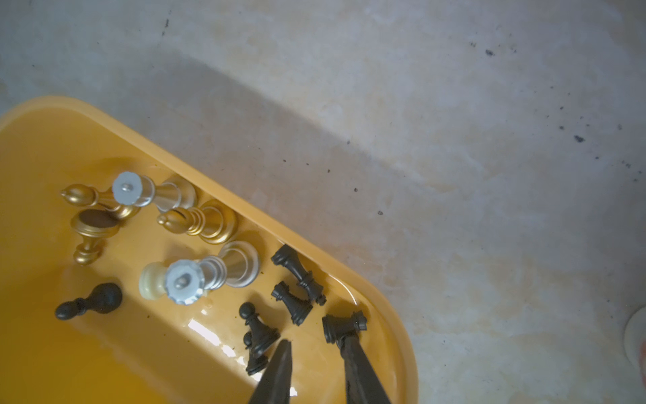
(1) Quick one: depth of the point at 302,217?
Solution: about 166 mm
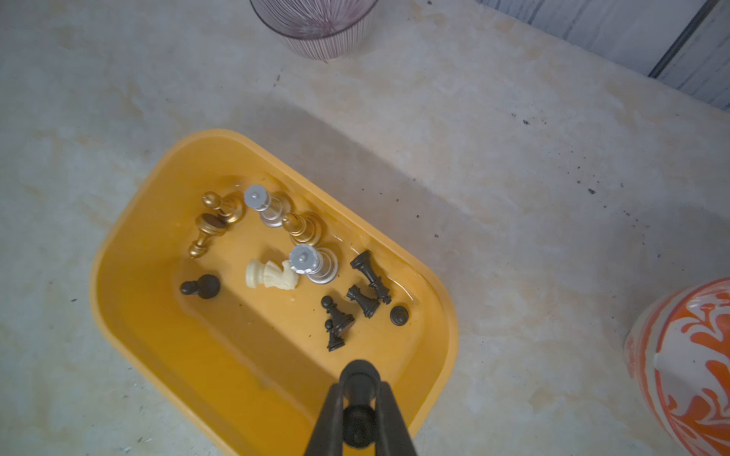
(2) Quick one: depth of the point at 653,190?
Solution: about 221 mm
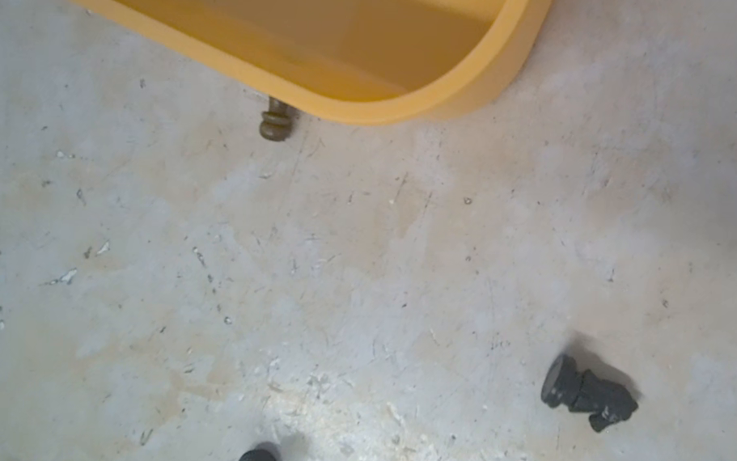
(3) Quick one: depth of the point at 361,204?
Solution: about 227 mm
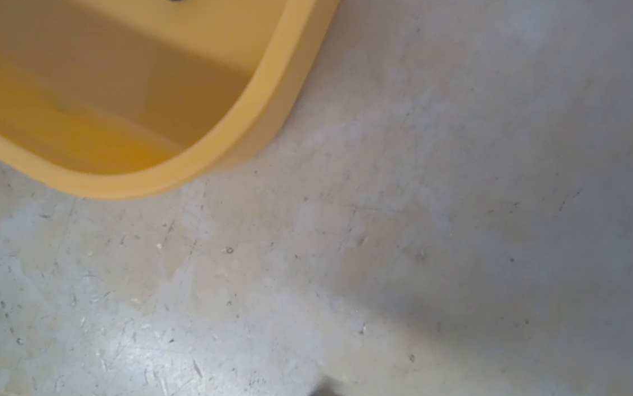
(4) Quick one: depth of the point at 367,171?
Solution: about 145 mm
